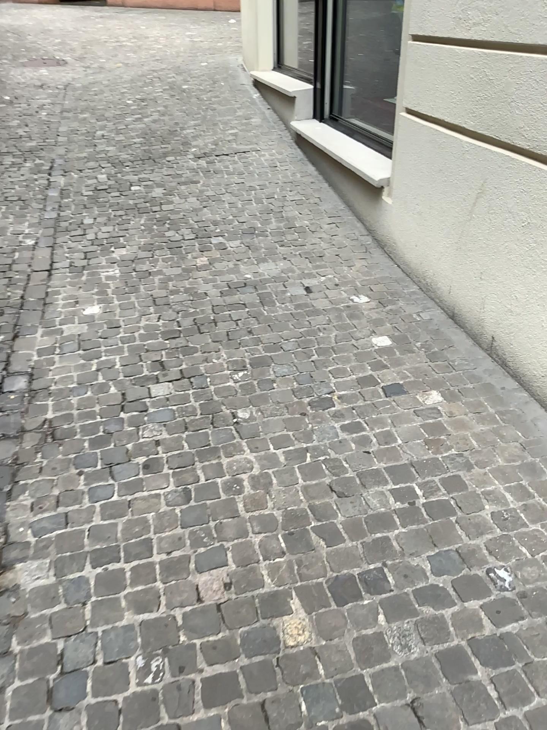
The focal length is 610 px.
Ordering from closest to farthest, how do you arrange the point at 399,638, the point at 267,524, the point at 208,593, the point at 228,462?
1. the point at 399,638
2. the point at 208,593
3. the point at 267,524
4. the point at 228,462

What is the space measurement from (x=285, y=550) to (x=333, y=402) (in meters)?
0.82

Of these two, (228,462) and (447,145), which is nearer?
(228,462)

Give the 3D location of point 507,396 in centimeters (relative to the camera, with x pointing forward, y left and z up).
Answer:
(256, -99, -17)

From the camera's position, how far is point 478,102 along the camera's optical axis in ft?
8.93

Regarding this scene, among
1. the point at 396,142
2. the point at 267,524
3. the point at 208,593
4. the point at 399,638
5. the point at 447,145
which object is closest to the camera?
the point at 399,638

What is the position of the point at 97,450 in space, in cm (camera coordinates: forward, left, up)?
(237, 68, -36)

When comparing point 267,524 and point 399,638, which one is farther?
point 267,524

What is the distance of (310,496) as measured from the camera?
6.95 feet

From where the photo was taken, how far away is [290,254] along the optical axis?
4.02 meters

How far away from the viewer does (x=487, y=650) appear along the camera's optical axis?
1591 millimetres

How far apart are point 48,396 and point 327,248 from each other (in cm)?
216

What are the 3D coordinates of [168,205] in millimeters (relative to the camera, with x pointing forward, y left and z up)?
(4789, 822, 1196)

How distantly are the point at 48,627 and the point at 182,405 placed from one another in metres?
1.09

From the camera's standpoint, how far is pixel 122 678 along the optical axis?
156cm

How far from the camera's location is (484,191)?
274 cm

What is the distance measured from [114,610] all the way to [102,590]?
0.09 meters

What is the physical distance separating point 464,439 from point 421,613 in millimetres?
821

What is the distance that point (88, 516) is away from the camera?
6.78ft

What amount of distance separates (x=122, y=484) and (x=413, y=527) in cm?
103

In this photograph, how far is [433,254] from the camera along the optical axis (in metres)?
3.31

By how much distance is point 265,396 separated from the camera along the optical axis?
264 centimetres

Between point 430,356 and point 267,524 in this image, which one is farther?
point 430,356
